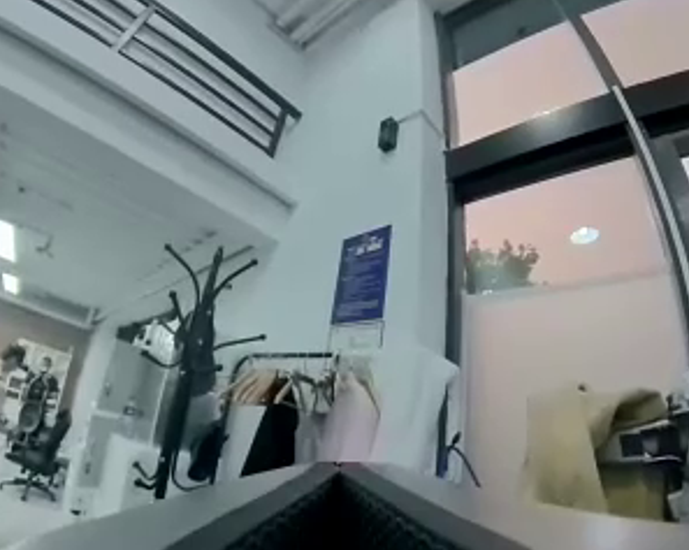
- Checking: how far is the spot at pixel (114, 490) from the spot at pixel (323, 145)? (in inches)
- 95.3 inches
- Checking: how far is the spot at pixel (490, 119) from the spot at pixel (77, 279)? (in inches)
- 203.5 inches
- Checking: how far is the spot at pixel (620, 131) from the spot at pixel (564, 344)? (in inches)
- 38.8 inches
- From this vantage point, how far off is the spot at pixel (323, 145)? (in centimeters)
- 238.2 centimeters
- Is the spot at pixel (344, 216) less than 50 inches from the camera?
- no
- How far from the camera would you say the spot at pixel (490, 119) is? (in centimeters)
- 191.5 centimeters
